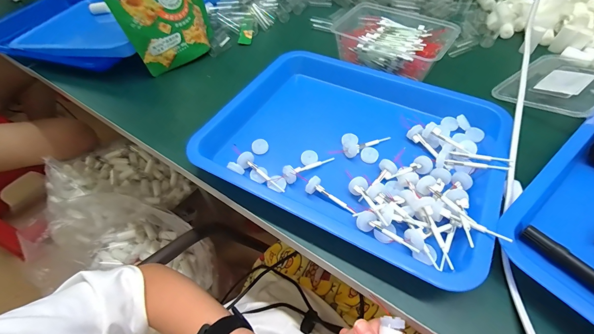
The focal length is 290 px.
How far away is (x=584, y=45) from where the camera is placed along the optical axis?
18.07 inches

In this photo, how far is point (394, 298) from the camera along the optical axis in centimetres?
26.0

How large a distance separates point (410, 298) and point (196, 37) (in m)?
0.498

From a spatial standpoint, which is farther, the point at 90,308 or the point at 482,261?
the point at 90,308

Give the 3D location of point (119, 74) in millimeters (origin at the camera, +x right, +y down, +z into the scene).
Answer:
(-306, -159, 490)

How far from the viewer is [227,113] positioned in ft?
1.244

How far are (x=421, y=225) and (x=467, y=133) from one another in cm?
16.8

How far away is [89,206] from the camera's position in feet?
2.480

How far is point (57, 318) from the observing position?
24.6 centimetres

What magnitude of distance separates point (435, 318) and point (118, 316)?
301 mm

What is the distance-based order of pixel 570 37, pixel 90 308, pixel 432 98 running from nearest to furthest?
pixel 90 308
pixel 432 98
pixel 570 37

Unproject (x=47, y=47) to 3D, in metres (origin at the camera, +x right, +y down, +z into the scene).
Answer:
(-0.437, -0.209, 0.499)

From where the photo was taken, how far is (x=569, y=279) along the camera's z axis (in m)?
0.243

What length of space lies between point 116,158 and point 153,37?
529 mm

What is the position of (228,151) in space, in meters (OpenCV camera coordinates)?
(-0.092, -0.021, 0.382)

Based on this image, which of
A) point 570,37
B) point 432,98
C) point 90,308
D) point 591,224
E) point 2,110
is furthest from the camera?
point 2,110

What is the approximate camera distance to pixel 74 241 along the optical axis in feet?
2.652

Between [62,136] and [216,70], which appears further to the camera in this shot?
[62,136]

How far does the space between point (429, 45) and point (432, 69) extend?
4.5 centimetres

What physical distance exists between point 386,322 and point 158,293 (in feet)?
0.828

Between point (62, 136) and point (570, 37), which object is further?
point (62, 136)

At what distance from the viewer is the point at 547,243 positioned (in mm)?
265

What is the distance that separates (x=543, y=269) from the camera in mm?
247
